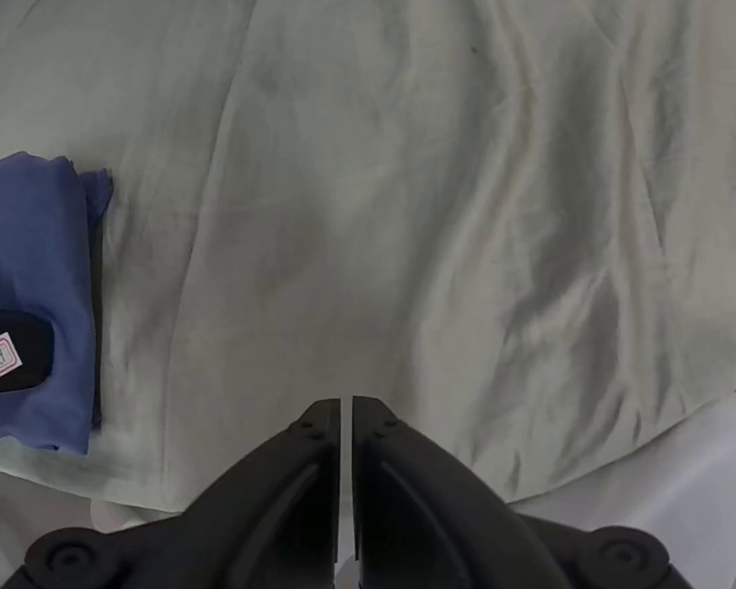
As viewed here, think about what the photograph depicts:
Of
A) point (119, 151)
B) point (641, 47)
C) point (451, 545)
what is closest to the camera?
point (451, 545)

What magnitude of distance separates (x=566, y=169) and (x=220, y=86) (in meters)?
0.193

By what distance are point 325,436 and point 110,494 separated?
15.7 centimetres

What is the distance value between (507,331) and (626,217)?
0.238ft

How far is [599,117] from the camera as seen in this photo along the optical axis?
150 mm

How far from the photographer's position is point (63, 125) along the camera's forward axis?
0.218 metres

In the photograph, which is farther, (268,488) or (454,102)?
(454,102)

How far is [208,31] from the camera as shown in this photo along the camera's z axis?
20.8cm

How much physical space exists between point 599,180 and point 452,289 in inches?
3.25

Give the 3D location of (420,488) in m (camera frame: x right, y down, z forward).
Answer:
(0.010, 0.037, 0.068)

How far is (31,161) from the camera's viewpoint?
13.7 cm

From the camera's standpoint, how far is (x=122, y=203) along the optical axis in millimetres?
187

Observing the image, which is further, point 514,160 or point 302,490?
point 514,160

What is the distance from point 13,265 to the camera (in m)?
0.140

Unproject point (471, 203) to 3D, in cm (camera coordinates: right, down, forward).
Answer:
(4.3, -3.7, 15.3)

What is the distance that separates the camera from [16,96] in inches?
10.08

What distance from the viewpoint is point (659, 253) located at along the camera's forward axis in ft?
0.439

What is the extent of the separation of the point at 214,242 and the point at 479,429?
0.140 meters

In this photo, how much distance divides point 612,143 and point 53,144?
0.369 meters

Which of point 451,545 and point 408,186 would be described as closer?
point 451,545

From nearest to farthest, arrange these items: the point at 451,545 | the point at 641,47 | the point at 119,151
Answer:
the point at 451,545 → the point at 641,47 → the point at 119,151

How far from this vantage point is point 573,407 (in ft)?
0.429

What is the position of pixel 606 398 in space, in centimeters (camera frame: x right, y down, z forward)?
(9.1, 4.2, 12.8)
